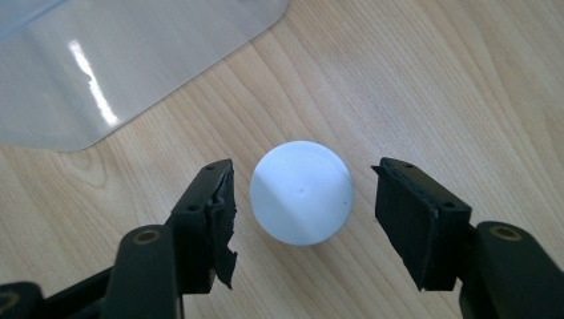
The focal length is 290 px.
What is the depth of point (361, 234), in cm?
16.0
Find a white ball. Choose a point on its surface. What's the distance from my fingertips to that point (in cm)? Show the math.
Where the fingertips would meet: at (304, 176), depth ≈ 11.2 cm
White ball: at (299, 190), depth ≈ 10.8 cm
Forward = object depth - fingertip depth = 10.8 - 11.2 = -0.4 cm
Right of the fingertips ≈ -0.2 cm
Down from the fingertips ≈ 0.5 cm
Total distance = √(forward² + right² + down²) = √((-0.4)² + (-0.2)² + 0.5²) = 0.7 cm
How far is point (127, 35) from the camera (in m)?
0.168
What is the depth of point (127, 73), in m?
0.166
